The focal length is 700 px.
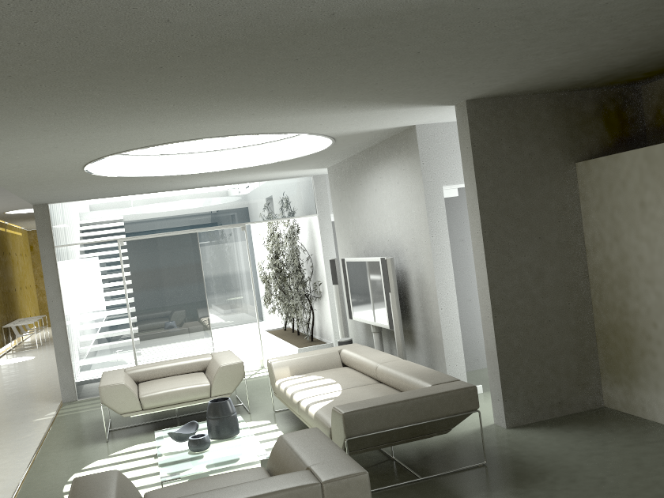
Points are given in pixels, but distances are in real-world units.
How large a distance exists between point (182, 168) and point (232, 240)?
7.12 feet

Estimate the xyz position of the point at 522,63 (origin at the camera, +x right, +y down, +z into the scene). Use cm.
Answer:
(124, -120, 456)

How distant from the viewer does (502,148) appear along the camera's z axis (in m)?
5.75

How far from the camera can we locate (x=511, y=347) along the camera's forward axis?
5741 millimetres

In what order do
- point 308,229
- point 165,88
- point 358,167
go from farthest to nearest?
point 308,229 > point 358,167 > point 165,88

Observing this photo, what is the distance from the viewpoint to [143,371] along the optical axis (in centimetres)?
784

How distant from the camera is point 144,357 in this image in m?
9.75

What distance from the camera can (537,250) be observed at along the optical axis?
5.83 m

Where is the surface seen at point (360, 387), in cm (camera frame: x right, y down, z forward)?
(24, 120, 605)

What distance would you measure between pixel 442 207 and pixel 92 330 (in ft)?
17.8

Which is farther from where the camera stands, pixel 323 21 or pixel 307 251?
pixel 307 251

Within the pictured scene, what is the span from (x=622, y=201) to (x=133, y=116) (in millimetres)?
3676

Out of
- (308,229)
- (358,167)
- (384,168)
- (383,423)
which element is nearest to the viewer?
(383,423)

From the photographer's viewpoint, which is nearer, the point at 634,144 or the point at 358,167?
the point at 634,144

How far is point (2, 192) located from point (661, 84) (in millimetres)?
10858

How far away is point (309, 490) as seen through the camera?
3363mm

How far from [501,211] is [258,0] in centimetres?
349

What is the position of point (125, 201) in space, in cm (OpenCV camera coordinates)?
(-287, -66, 976)

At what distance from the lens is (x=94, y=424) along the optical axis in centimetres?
789

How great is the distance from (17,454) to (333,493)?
16.1 feet

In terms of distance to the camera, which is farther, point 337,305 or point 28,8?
point 337,305

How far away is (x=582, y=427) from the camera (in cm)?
549

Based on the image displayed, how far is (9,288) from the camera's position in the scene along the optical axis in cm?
1863
